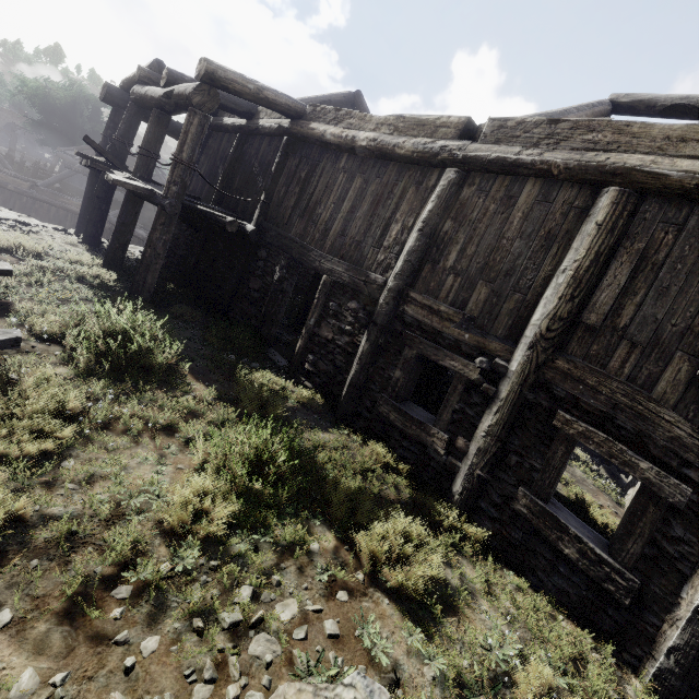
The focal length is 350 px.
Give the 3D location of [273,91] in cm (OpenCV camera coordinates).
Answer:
(-167, -568, 769)

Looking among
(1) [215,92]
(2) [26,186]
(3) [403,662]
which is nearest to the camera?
(3) [403,662]

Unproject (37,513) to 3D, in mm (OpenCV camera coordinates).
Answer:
(-2509, 1323, 2812)

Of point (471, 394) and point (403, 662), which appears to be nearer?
point (403, 662)

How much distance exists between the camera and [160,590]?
265cm

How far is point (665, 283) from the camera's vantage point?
154 inches

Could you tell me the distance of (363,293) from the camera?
6496 millimetres

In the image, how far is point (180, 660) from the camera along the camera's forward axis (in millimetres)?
2311

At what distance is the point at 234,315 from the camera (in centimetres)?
916

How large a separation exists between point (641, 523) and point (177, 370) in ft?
21.1

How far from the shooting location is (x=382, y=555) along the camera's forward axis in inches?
144

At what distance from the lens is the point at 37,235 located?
973 cm

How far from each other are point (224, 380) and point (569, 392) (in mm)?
5276

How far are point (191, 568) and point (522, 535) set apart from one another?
3.92 metres

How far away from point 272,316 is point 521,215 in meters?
5.49

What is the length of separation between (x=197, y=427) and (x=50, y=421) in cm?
146

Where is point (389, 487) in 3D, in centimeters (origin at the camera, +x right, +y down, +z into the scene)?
(58, 201, 509)

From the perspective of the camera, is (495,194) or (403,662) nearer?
(403,662)

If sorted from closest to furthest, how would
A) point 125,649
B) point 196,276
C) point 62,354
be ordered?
1. point 125,649
2. point 62,354
3. point 196,276

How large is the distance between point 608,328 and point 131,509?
547 centimetres

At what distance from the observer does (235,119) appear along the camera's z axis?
10.2 m

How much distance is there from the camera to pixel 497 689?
2918 mm

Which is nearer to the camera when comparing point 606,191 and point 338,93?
point 606,191
